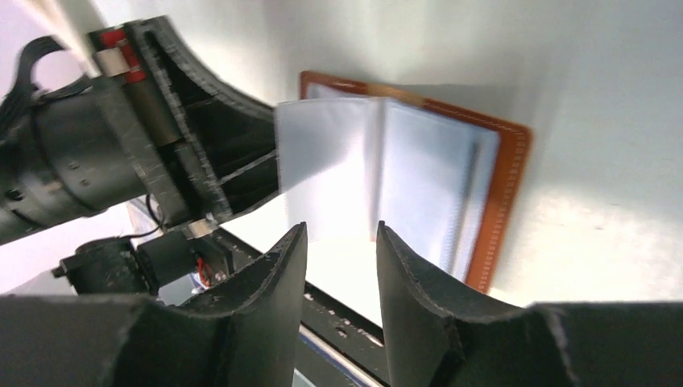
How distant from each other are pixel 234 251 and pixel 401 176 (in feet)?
0.880

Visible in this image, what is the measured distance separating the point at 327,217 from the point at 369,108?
0.239ft

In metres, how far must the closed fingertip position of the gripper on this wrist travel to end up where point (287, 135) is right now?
0.071

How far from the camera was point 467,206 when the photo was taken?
0.187 meters

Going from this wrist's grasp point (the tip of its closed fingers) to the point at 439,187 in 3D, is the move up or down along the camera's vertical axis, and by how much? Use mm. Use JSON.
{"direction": "up", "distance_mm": 20}

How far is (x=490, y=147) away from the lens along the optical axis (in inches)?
6.65

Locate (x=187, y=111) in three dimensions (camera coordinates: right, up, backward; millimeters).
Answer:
(-74, 39, -163)

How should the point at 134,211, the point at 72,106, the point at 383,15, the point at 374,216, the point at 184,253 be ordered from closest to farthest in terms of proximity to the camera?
the point at 72,106 < the point at 383,15 < the point at 374,216 < the point at 184,253 < the point at 134,211

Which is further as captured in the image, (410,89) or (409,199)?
(409,199)

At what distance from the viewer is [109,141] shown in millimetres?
155

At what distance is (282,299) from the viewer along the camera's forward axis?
0.286ft

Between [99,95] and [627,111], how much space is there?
20.4 centimetres

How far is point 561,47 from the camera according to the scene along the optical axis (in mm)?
136

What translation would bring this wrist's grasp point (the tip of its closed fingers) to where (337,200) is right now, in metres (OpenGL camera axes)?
(-0.003, 0.013, -0.072)

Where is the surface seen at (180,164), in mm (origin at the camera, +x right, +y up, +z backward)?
(-79, 14, -167)

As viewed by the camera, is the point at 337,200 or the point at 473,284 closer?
the point at 473,284

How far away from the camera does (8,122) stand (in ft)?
0.495

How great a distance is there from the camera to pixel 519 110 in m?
0.154

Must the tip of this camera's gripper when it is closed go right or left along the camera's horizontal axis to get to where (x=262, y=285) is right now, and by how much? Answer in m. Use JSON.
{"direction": "left", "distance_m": 0.018}

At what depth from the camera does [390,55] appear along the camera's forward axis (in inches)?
7.48

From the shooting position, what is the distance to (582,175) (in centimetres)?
14.6

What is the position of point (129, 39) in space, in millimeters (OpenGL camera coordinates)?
(-87, 62, -139)

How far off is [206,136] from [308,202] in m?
0.070

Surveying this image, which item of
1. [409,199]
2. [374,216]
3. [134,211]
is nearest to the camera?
[409,199]

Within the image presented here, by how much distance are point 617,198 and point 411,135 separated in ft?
0.326

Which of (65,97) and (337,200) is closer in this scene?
(65,97)

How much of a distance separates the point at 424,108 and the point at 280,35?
0.123m
